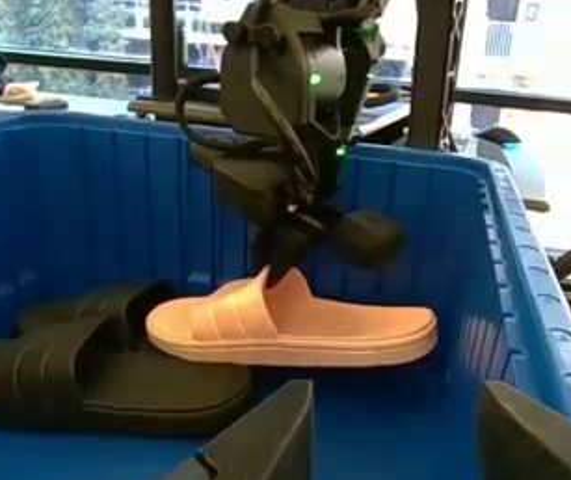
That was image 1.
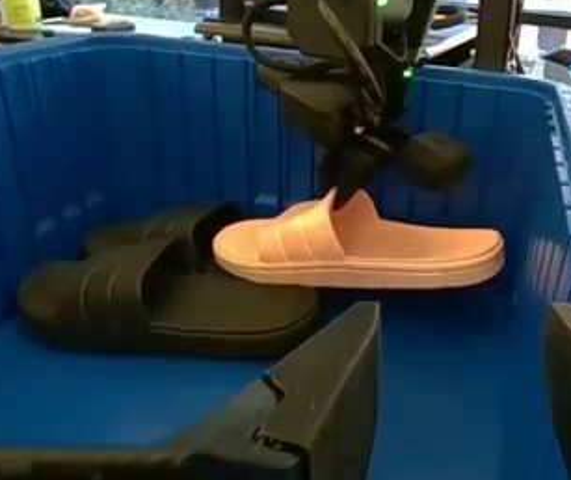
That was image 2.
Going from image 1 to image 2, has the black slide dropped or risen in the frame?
risen
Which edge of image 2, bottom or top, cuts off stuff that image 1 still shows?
top
